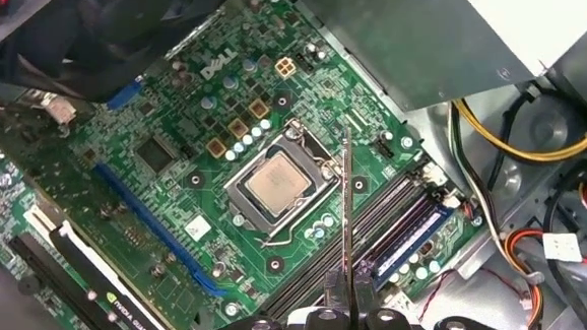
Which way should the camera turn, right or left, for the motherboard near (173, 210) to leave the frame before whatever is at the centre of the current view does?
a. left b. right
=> b. right
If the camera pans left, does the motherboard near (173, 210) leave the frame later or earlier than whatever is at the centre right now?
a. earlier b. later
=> b. later
